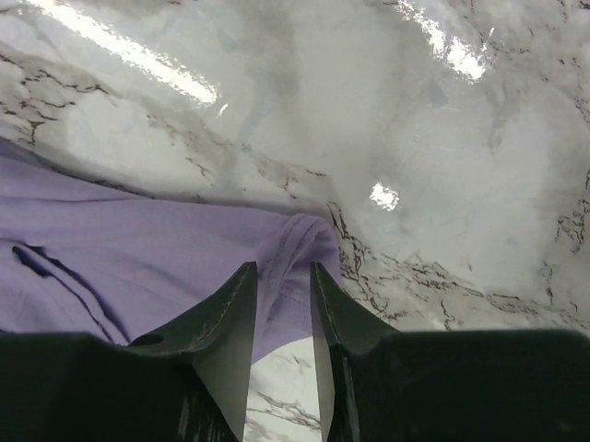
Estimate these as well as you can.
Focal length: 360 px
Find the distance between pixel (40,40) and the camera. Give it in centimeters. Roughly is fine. ~14 cm
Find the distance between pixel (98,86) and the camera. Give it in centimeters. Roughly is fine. ~15 cm
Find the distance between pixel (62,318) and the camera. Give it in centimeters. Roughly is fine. ~22 cm
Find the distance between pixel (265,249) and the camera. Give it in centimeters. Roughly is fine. ~17 cm
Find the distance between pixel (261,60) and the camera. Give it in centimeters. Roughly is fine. ~13 cm
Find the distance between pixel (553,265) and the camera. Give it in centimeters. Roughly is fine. ~17 cm
